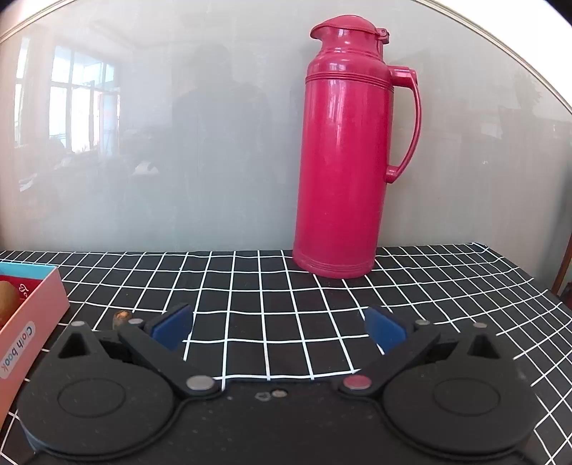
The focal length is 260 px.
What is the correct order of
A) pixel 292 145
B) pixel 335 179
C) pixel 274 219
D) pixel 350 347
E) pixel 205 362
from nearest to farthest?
pixel 205 362, pixel 350 347, pixel 335 179, pixel 292 145, pixel 274 219

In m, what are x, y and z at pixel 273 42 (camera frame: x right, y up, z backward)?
(-0.009, 0.329, -0.345)

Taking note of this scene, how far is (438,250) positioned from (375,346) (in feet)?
1.090

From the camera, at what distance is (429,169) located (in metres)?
0.457

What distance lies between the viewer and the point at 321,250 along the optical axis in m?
0.375

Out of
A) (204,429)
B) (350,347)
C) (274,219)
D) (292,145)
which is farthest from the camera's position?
(274,219)

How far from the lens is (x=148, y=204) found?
42.6 cm

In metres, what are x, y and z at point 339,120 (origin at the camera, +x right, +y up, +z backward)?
(0.077, 0.157, -0.308)

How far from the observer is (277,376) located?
0.703 ft

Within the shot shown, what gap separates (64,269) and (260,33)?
508mm

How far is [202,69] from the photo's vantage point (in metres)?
0.351

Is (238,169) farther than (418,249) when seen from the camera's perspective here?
No

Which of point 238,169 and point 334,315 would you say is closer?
point 334,315

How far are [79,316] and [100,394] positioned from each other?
292 millimetres

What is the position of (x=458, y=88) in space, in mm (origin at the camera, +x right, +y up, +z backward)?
(378, 327, -393)

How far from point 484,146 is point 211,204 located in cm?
61.0

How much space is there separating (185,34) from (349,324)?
1.639ft

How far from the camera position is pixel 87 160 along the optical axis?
1.236ft

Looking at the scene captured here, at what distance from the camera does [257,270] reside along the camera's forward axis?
0.387m

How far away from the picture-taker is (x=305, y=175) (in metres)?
0.365

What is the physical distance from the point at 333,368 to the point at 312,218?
21.1cm

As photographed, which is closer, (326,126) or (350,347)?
(350,347)

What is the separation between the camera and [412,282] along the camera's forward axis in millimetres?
367
